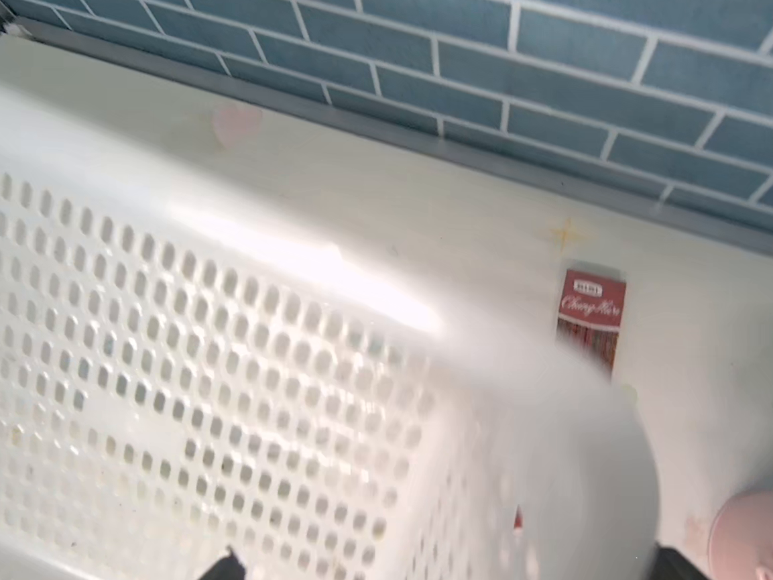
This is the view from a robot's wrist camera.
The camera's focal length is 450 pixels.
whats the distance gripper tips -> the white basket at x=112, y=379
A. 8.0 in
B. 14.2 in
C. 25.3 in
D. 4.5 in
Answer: A
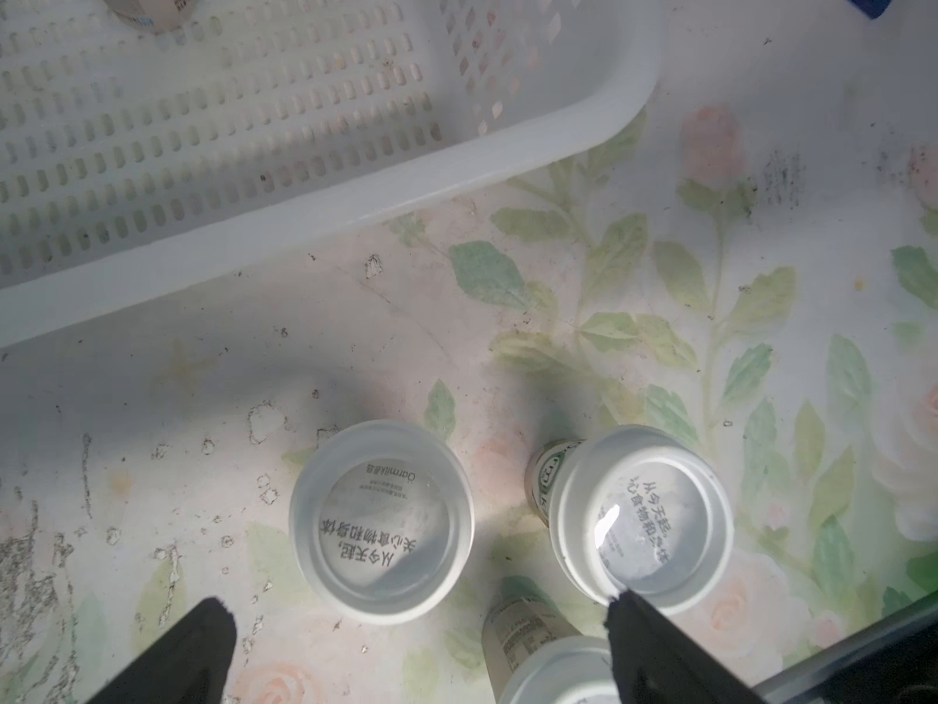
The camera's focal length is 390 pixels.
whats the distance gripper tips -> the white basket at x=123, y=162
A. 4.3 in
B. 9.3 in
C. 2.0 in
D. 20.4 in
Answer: B
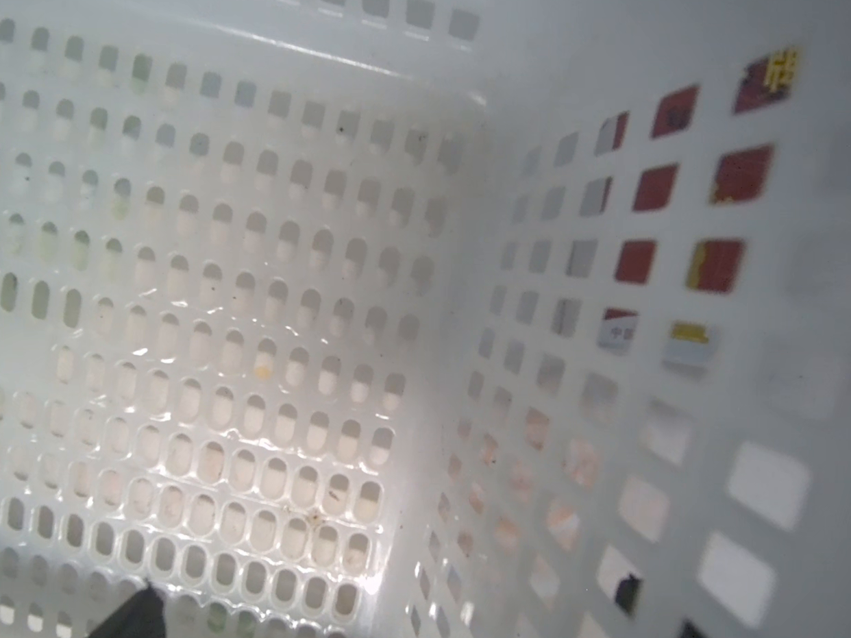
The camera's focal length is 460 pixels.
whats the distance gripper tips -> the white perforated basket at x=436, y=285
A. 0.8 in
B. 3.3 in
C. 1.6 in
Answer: B
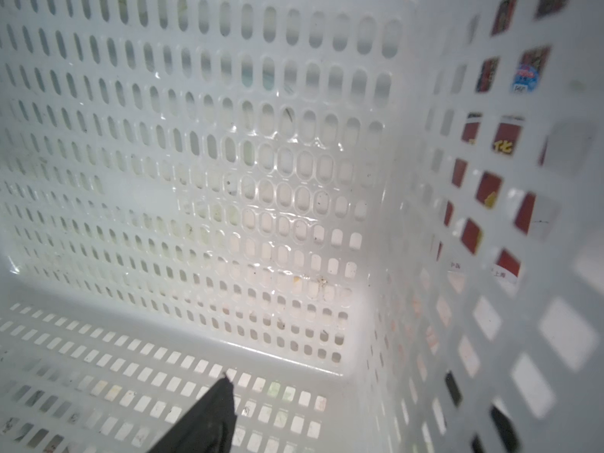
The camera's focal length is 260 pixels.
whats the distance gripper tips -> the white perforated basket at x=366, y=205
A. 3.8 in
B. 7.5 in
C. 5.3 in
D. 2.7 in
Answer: A
